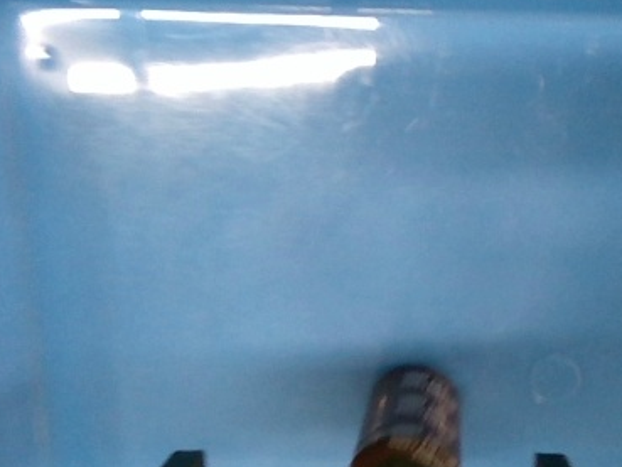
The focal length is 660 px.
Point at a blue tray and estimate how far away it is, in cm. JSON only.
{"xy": [204, 228], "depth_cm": 20.3}
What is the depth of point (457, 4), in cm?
17.9
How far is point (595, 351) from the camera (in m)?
0.204
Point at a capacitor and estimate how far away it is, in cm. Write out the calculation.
Location: (405, 449)
Edge pixels: (356, 450), (461, 450)
Span in the image = 461 - 356 = 105 px
Real span ≈ 2.8 cm
Depth = focal length × real span / span in the image = 660 × 2.8 / 105 = 17.6 cm
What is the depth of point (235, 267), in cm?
20.5
